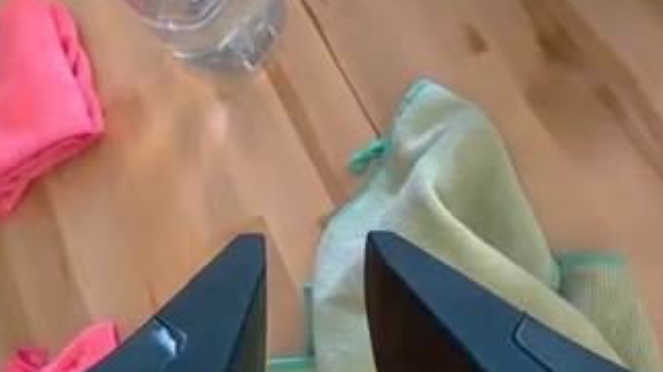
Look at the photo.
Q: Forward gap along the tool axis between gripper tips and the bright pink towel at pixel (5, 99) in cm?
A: 36.1
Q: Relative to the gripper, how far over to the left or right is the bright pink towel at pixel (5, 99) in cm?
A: left by 19.8
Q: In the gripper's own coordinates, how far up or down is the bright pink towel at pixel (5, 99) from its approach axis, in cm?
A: down by 7.5
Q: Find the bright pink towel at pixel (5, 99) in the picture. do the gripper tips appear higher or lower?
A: lower
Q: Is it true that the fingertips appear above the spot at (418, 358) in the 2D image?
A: yes
